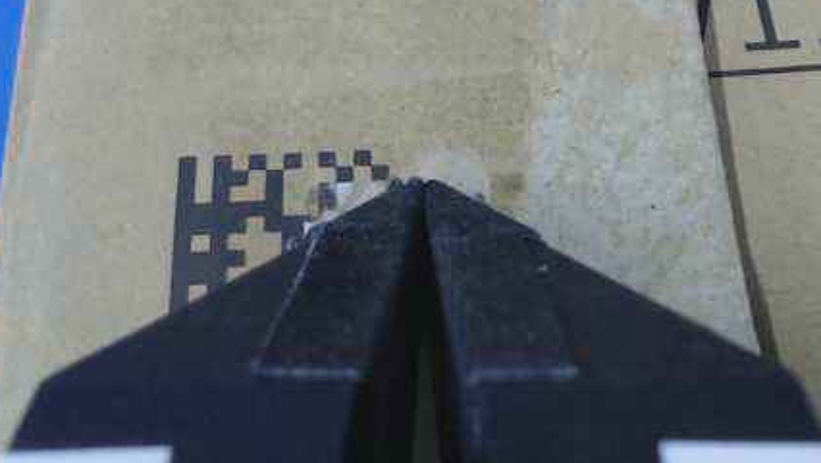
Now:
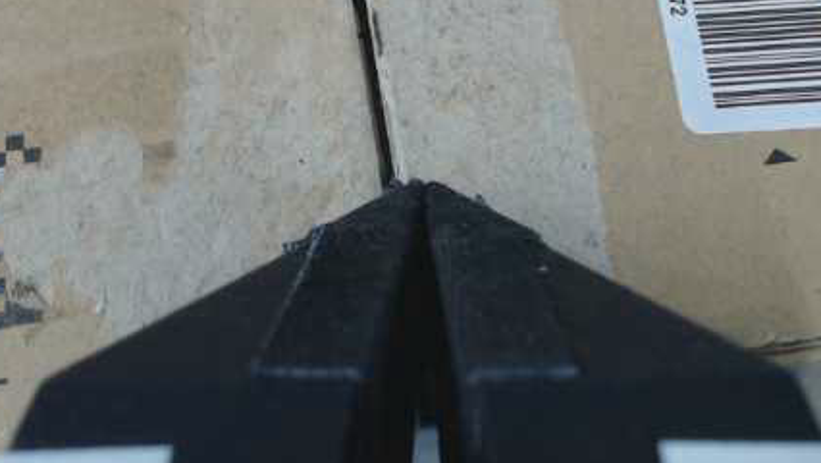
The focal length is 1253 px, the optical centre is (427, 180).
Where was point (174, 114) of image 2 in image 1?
[522, 145]
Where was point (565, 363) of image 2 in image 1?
on the gripper
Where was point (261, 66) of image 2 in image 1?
[610, 104]
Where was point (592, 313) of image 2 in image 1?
on the gripper
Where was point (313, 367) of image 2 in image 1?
on the gripper
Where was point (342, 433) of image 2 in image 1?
on the gripper
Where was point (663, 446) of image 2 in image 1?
on the gripper
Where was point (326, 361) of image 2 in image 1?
on the gripper
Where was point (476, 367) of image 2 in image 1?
on the gripper
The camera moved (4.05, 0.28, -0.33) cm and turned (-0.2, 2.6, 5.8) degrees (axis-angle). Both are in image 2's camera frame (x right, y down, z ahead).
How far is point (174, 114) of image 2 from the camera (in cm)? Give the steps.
Match in image 1: (522, 145)
Lens distortion: small
With the camera's turn undone = (522, 145) rotated by (0.2, -2.6, -5.8) degrees = (461, 134)
Shift in x = 461 − 174 = 287 px
Pixels from centre = 461 − 427 = 34 px
Depth = (focal length × move right − pixels from centre × move ahead) ÷ shift = (1253 × 4.05 − 34 × (-0.33)) ÷ 287 = (5074.65 − (-11.22)) ÷ 287 = 5085.87 ÷ 287 = 17.7 cm
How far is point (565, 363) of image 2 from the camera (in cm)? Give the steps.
Match in image 1: it moves with the camera, so can't triangulate
Depth ≈ 9.9 cm
